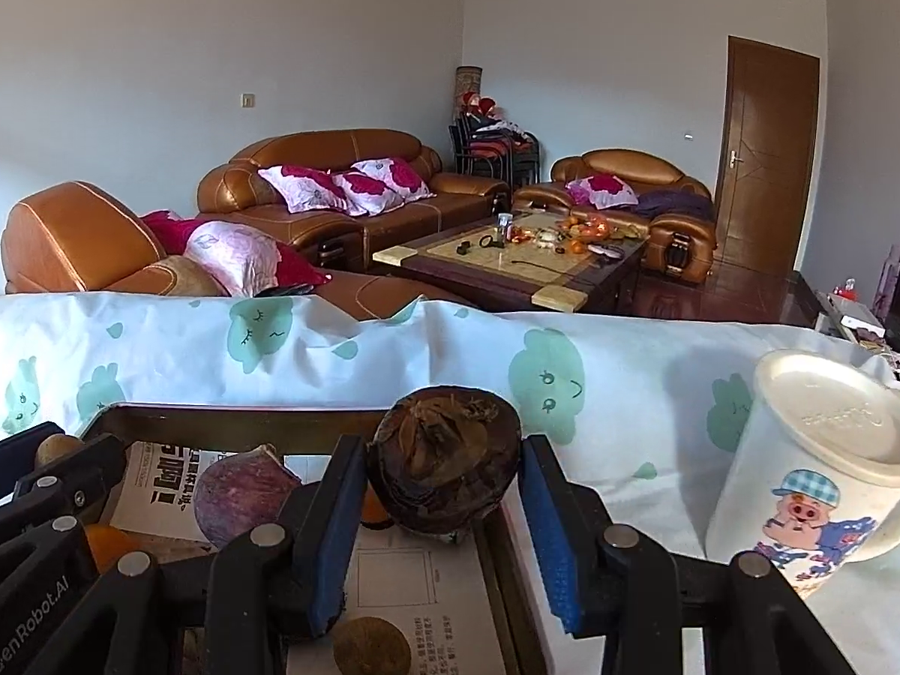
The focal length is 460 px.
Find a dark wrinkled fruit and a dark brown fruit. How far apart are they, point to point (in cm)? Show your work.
Dark wrinkled fruit: pixel (444, 453), depth ≈ 10.7 cm
Dark brown fruit: pixel (369, 649), depth ≈ 12.3 cm
Gap across the image ≈ 7.9 cm
Depth gap = 12.3 - 10.7 = 1.6 cm
Straight-line distance = √(gap across the image² + depth gap²) = √(7.9² + 1.6²) = 8.1 cm
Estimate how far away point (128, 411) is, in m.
0.204
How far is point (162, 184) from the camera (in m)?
2.146
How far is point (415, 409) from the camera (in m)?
0.115
